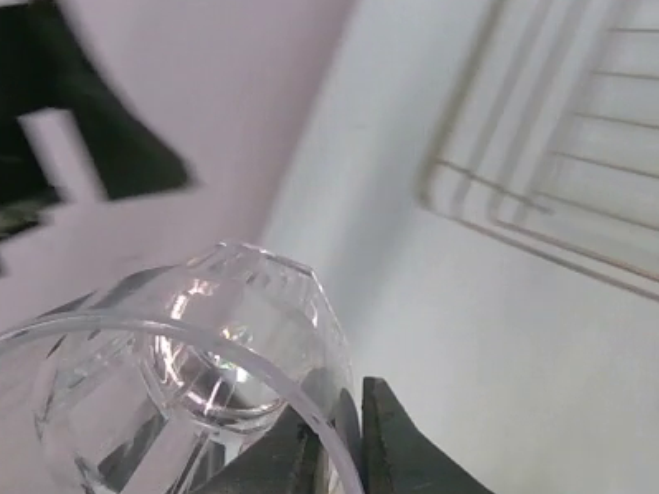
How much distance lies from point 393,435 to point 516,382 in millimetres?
368

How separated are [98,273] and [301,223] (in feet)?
0.851

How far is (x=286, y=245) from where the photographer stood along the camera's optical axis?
28.15 inches

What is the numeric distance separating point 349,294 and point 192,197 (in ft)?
0.959

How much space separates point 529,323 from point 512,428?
0.245ft

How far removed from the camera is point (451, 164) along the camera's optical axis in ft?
1.803

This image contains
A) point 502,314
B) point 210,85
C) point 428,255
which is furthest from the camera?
point 210,85

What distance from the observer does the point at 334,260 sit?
640 mm

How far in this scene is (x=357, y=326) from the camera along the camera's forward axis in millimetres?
587

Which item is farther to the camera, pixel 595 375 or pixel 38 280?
pixel 38 280

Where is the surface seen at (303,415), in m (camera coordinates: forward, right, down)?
(0.109, -0.004, 0.029)

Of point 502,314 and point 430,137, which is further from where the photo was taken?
point 430,137

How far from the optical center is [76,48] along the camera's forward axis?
321 millimetres

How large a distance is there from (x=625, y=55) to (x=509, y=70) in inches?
3.91

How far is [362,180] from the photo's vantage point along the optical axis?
638 millimetres

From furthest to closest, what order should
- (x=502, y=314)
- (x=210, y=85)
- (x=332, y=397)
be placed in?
1. (x=210, y=85)
2. (x=502, y=314)
3. (x=332, y=397)

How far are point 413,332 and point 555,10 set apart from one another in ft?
0.899

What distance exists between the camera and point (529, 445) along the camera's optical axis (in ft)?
1.376

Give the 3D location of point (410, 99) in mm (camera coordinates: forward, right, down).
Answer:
(616, 76, -136)

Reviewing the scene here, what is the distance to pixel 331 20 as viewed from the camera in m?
0.772

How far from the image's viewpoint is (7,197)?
32.0 cm

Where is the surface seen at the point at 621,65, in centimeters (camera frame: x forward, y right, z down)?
(44.7, 20.1, -12.4)

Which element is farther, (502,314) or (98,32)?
(98,32)
